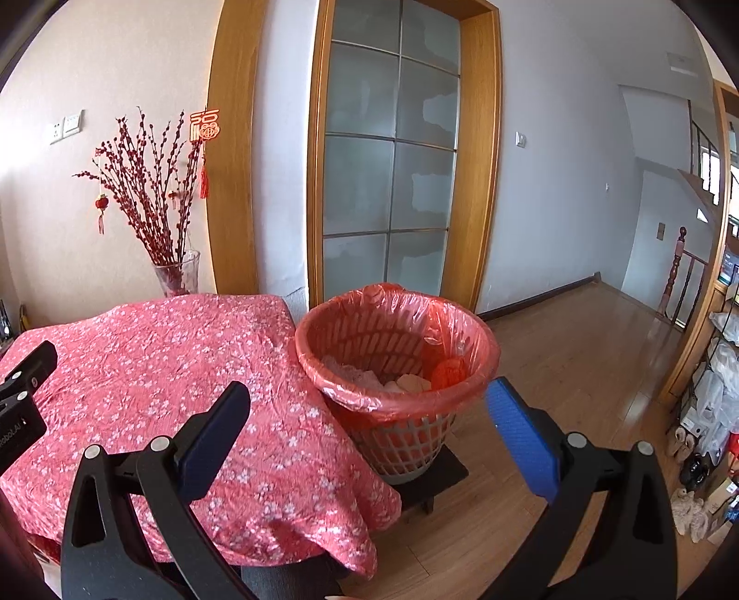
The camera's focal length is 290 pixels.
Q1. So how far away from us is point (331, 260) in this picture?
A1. Somewhere near 1487 millimeters.

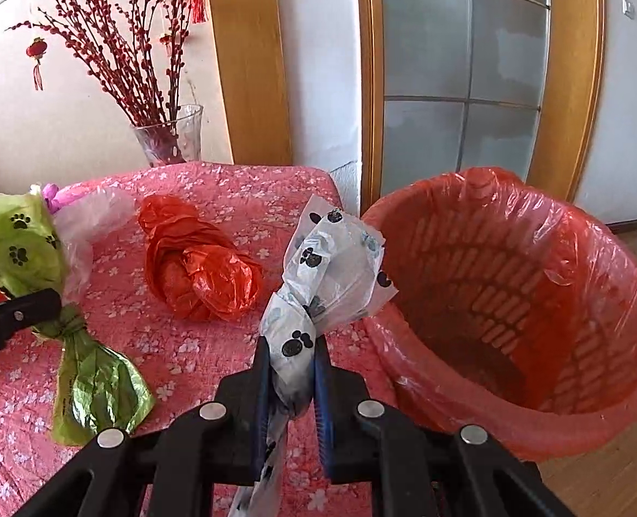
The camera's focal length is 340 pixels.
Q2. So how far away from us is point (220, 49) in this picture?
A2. Somewhere near 680 millimeters.

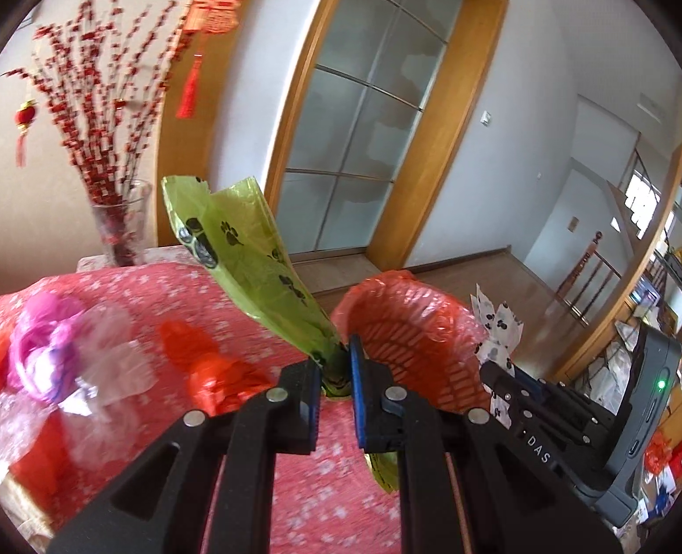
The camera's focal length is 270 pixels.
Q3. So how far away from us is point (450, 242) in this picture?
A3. Somewhere near 2040 millimeters.

